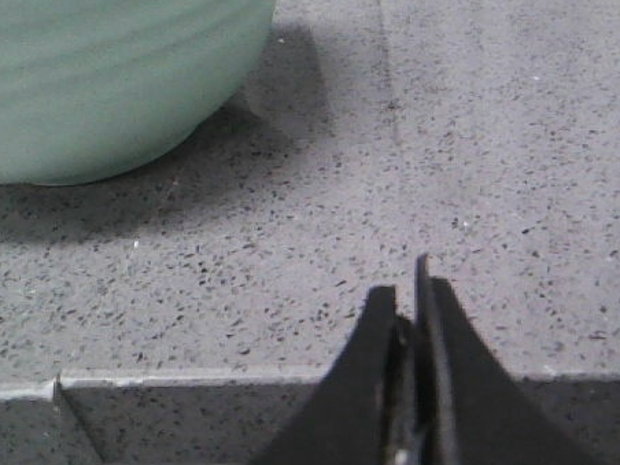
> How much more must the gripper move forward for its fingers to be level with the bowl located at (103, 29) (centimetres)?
about 10.2cm
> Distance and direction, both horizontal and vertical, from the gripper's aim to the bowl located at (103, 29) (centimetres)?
9.1cm left / 3.4cm up
